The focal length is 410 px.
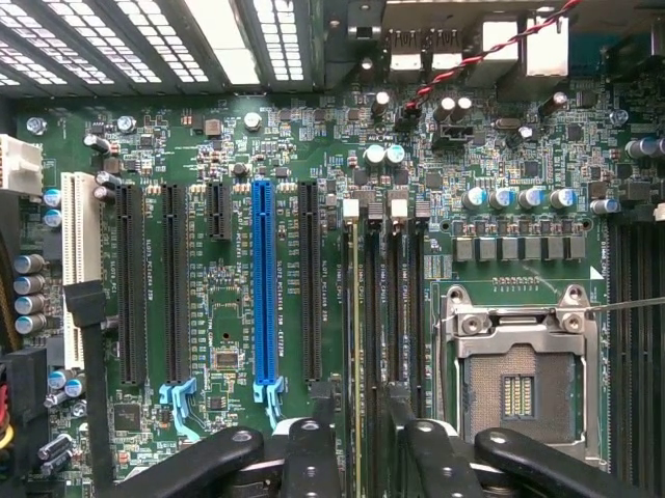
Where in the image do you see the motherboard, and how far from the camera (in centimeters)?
(228, 301), 18.9 centimeters

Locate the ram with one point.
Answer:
(355, 332)

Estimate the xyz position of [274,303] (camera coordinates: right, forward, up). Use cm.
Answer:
(-2.6, 18.6, -2.2)

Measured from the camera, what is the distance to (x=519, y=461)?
83 mm

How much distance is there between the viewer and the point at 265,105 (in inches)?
7.40

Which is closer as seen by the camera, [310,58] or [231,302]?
[310,58]

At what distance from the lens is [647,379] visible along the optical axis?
0.613 ft

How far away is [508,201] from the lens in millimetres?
181

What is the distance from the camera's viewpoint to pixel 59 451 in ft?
0.60

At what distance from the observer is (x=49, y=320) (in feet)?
0.61

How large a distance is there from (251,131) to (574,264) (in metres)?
0.16

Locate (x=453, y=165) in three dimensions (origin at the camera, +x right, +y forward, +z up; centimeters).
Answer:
(5.6, 18.9, 4.1)

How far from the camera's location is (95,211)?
0.18 metres

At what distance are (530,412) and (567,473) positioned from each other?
0.12 meters

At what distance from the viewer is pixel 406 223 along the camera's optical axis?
185 mm

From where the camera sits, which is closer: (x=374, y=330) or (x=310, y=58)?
(x=310, y=58)

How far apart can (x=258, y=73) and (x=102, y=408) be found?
0.16 m

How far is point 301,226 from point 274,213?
0.051ft
